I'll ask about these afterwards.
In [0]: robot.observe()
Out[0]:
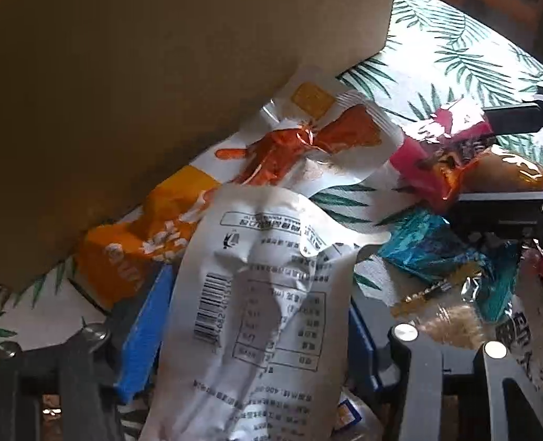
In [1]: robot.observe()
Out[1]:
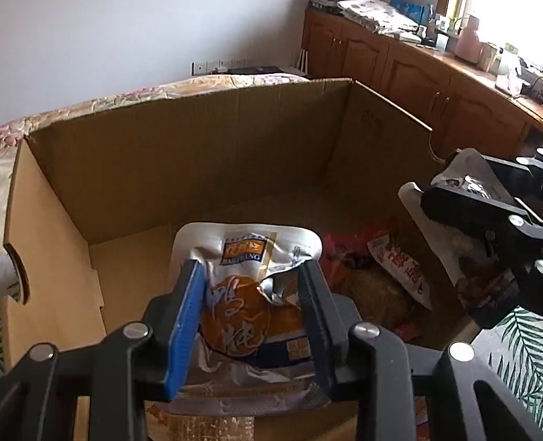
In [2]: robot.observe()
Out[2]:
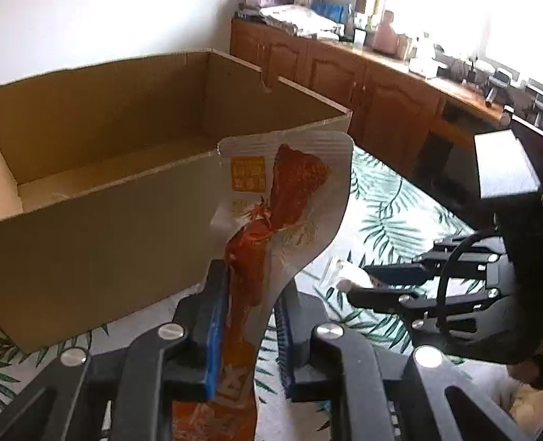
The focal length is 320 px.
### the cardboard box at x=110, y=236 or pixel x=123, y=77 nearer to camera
the cardboard box at x=110, y=236

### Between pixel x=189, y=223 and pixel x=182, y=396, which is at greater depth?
pixel x=189, y=223

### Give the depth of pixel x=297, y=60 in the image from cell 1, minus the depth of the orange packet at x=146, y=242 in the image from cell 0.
192.0 centimeters

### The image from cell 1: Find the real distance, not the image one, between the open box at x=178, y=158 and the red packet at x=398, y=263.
20.4 centimeters

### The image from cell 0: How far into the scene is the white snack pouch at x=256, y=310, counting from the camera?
9.5 centimeters

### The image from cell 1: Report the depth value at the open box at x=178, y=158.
25.5 centimeters

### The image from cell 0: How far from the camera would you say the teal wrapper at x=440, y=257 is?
12.4 centimeters

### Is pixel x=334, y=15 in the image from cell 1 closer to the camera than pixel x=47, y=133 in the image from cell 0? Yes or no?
no

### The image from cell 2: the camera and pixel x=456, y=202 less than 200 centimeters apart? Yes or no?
yes

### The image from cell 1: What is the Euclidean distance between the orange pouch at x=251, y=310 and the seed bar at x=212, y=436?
9.9 centimeters

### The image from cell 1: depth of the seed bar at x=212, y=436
14.8 centimeters

